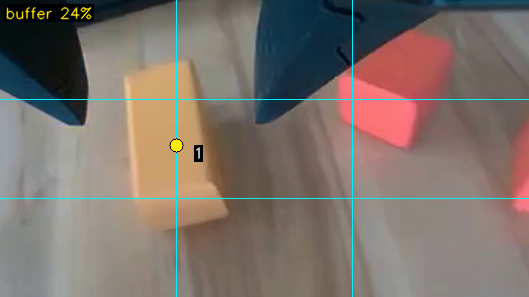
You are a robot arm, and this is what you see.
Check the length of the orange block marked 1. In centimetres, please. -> about 7 cm
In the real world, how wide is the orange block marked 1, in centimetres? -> about 3 cm
